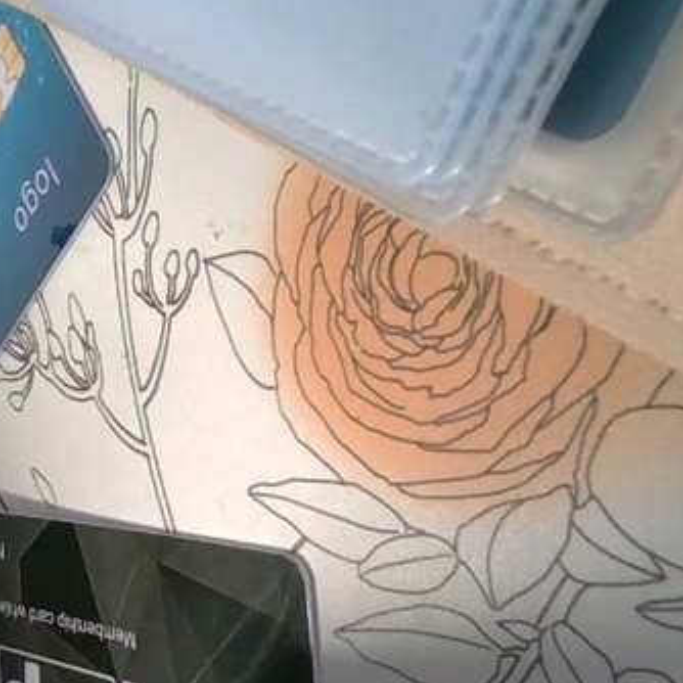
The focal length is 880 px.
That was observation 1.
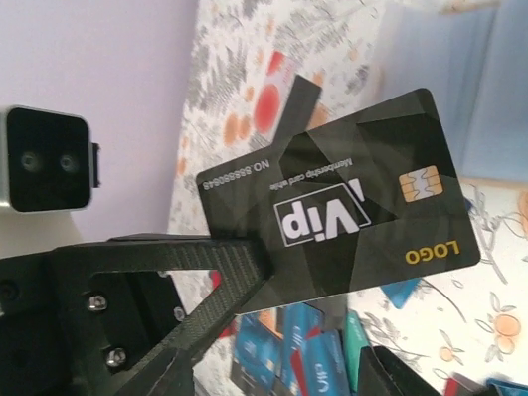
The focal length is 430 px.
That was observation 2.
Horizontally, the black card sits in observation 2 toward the right.
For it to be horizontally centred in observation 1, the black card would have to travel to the right.
